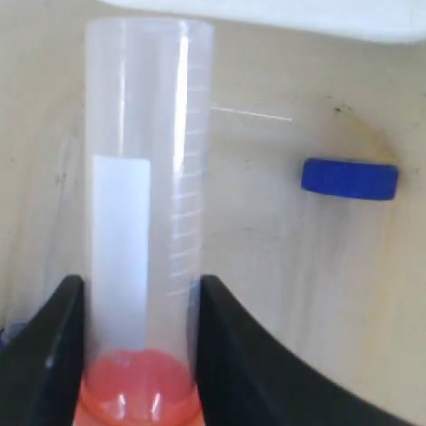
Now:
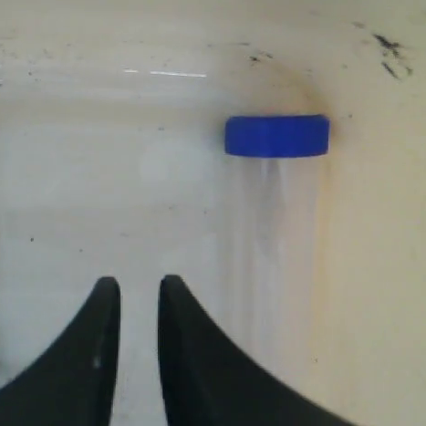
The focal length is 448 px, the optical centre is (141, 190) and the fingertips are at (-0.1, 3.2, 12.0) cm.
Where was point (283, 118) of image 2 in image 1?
[357, 164]
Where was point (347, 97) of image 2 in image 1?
[415, 153]
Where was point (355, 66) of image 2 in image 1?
out of view
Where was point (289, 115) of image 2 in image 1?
[363, 162]
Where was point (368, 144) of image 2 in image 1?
out of view
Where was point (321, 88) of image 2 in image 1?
[394, 142]
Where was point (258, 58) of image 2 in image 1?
[341, 109]
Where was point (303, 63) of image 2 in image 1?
[380, 119]
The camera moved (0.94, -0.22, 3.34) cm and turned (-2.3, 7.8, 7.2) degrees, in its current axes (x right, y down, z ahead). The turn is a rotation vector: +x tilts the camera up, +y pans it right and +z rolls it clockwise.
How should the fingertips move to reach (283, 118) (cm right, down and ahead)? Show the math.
In image 1: (357, 164)
Lens distortion: small
Corrected for the turn = (357, 164) rotated by (2.3, -7.8, -7.2) degrees = (281, 126)
Disparity in y = 126 - 118 = 8 px, too small to triangulate
Estimated depth ≈ 14.9 cm
Right of the camera = (x - centre x) × depth / focal length = (283 - 141) × 14.9 / 448 = 4.7 cm
Down from the camera = (y - centre y) × depth / focal length = (118 - 190) × 14.9 / 448 = -2.4 cm
Offset = (right, down, depth) - fingertips = (4.7, -2.4, 14.9) - (-0.1, 3.2, 12.0) = (4.8, -5.6, 2.9) cm
Would closing now pinch that exact spot? no
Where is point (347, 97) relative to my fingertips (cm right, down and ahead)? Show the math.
In image 1: (415, 153)
Lens distortion: small
Corrected for the turn = (415, 153) rotated by (2.3, -7.8, -7.2) degrees = (331, 110)
Disparity in x = 331 - 347 = -16 px
Pixels from centre = 331 - 141 = 190 px
Depth = (focal length × move right - pixels from centre × move ahead) / disparity = (448 × 0.94 - 190 × 3.34) / (-16) = (421.12 - 634.6) / (-16) = -213.48 / (-16) = 13.3 cm
Right of the camera = (x - centre x) × depth / focal length = (347 - 141) × 13.3 / 448 = 6.1 cm
Down from the camera = (y - centre y) × depth / focal length = (97 - 190) × 13.3 / 448 = -2.8 cm
Offset = (right, down, depth) - fingertips = (6.1, -2.8, 13.3) - (-0.1, 3.2, 12.0) = (6.2, -6.0, 1.3) cm
Would closing now pinch that exact spot? no
